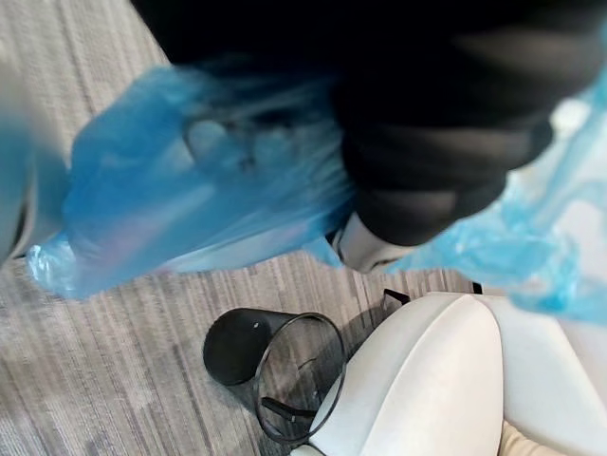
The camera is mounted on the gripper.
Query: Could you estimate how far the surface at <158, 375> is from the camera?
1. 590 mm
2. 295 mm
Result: 1
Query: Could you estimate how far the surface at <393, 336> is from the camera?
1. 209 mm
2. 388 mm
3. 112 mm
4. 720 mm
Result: 4
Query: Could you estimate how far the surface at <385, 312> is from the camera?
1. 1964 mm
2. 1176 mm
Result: 2
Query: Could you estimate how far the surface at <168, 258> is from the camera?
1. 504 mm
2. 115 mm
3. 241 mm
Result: 2
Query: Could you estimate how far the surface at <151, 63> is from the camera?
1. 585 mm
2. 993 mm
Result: 1
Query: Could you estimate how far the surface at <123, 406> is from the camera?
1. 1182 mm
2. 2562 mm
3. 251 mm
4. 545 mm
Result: 4
